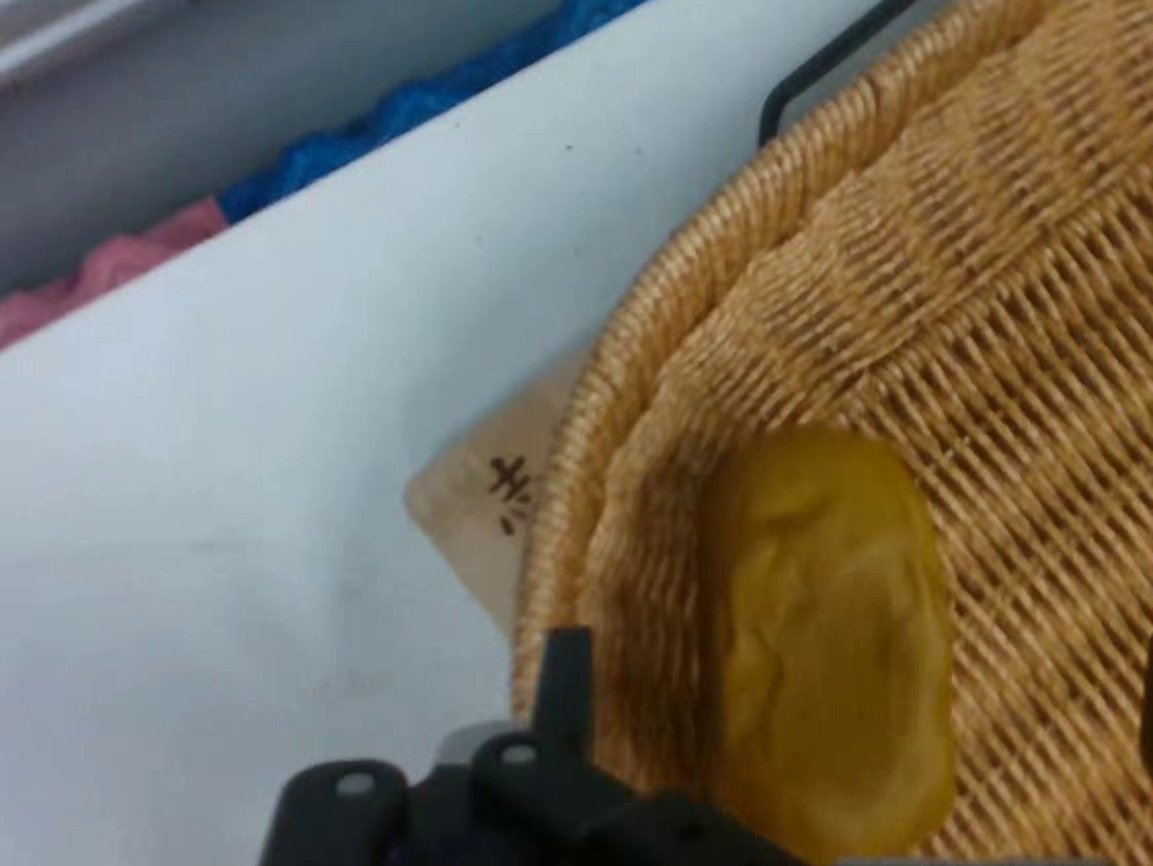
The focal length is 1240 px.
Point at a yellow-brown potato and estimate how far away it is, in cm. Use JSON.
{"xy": [829, 639], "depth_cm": 24.4}
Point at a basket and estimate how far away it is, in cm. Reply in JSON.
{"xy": [1106, 257], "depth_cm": 31.3}
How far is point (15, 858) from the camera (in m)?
0.31
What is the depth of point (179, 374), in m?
0.33
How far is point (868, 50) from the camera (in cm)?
34.7
